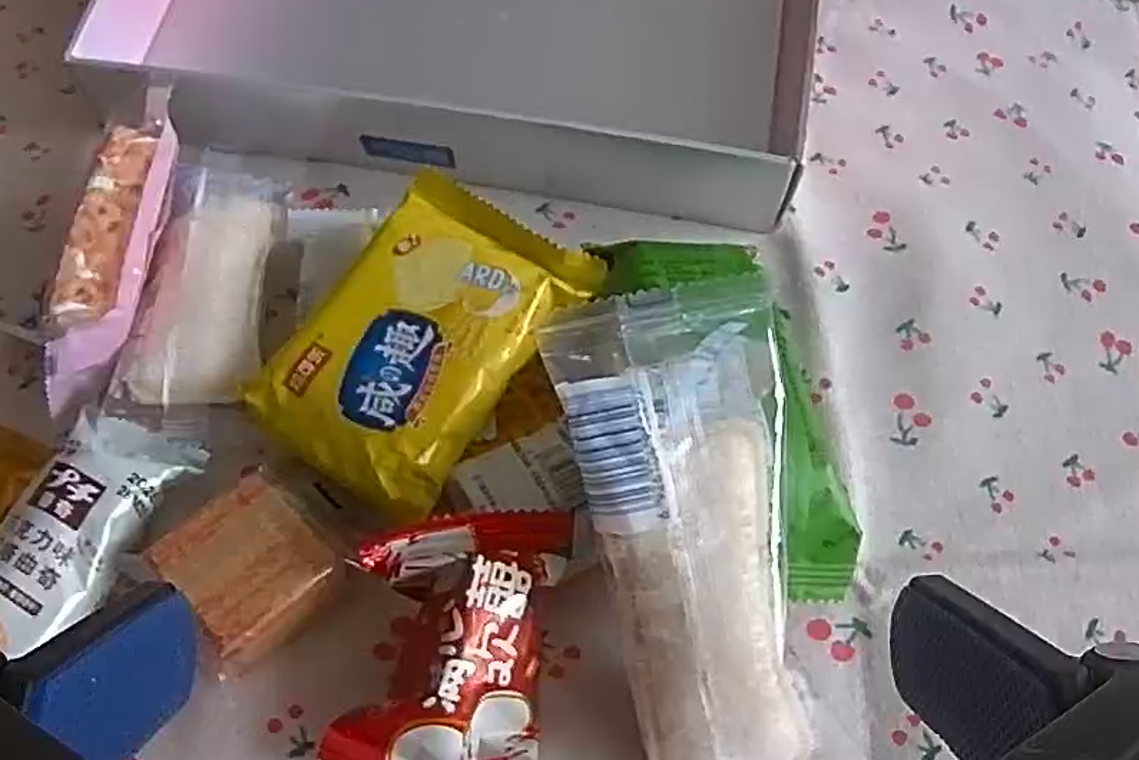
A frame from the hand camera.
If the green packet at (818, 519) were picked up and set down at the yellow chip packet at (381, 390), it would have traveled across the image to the left.
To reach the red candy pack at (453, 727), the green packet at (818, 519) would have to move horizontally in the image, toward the left.
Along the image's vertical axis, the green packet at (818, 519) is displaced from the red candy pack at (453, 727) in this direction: up.
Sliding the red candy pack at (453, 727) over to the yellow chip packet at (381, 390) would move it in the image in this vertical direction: up.
